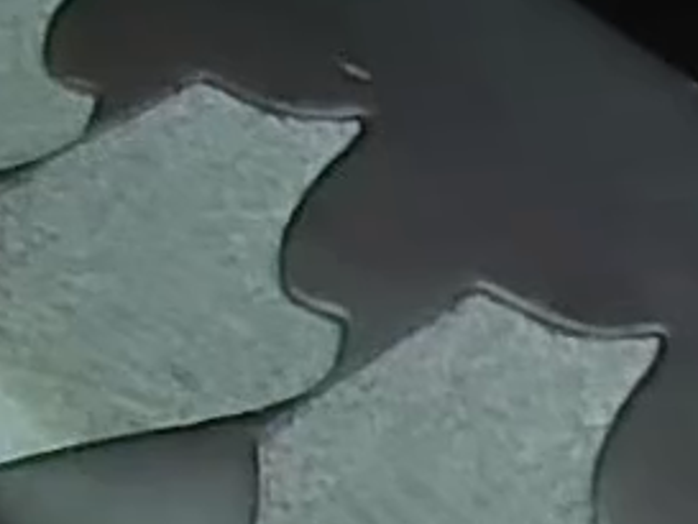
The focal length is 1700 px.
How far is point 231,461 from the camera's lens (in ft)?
1.415

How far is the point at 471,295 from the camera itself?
1.528ft

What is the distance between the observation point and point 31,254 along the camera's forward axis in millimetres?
459

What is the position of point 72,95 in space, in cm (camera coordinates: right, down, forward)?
(-8.1, -4.9, 49.5)

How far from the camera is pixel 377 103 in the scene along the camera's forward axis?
1.631 feet

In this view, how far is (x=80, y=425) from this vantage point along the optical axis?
0.430m

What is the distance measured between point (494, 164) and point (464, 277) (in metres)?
0.037

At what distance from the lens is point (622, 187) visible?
0.488m

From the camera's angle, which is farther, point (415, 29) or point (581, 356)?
point (415, 29)

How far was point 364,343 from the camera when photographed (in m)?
0.455

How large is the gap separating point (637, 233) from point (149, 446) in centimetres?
15.0

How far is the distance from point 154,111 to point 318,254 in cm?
6.8

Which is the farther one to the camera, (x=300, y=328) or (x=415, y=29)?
(x=415, y=29)

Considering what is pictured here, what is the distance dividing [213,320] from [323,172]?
0.059 meters

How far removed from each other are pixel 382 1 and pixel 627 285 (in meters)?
0.114

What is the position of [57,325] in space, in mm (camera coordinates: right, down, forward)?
(-78, 17, 449)

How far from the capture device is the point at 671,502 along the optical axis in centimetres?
43.6

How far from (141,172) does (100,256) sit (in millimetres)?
30

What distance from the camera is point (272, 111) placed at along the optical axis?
49.4 centimetres

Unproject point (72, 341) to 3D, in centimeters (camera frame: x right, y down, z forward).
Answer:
(-7.3, 2.1, 44.6)
